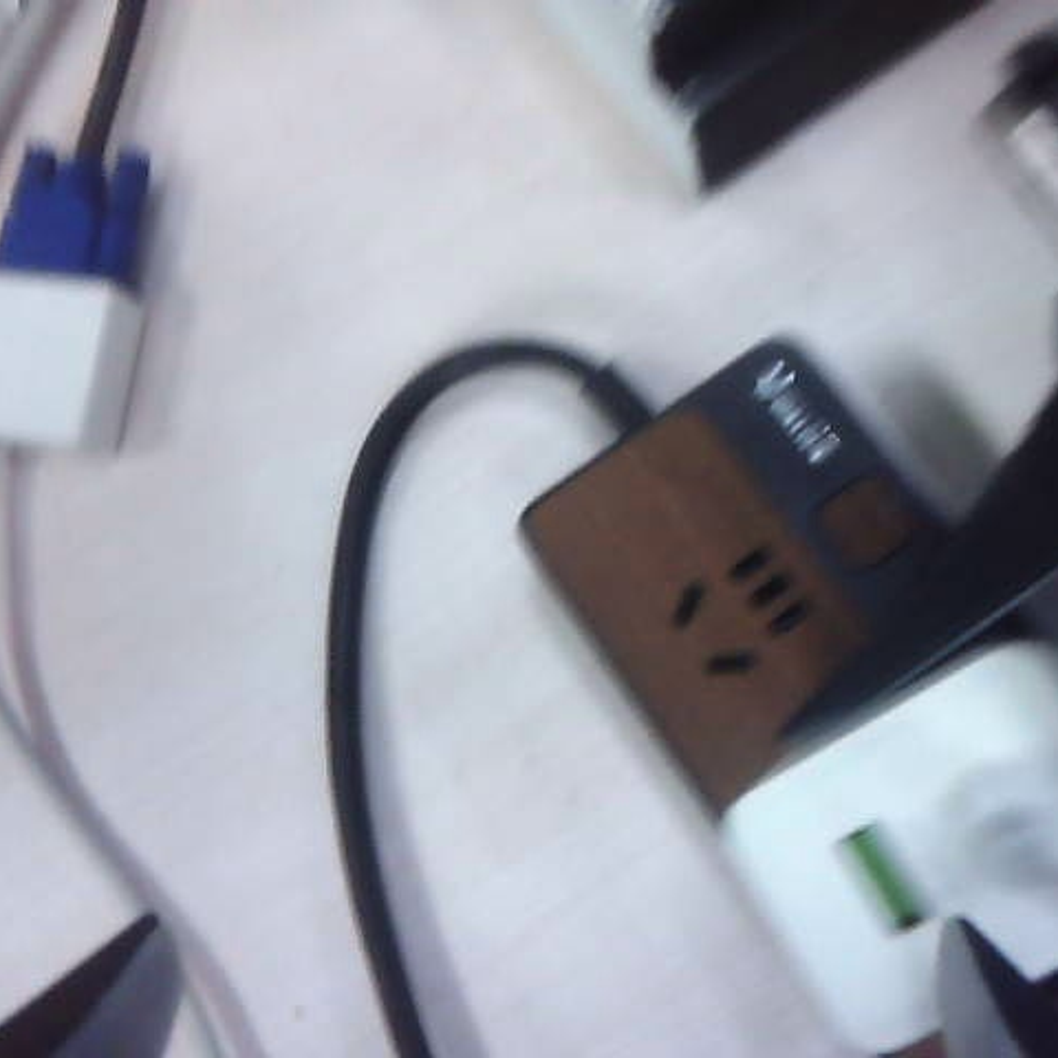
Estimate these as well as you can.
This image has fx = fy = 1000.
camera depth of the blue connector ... 0.24 metres
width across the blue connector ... 0.03 metres
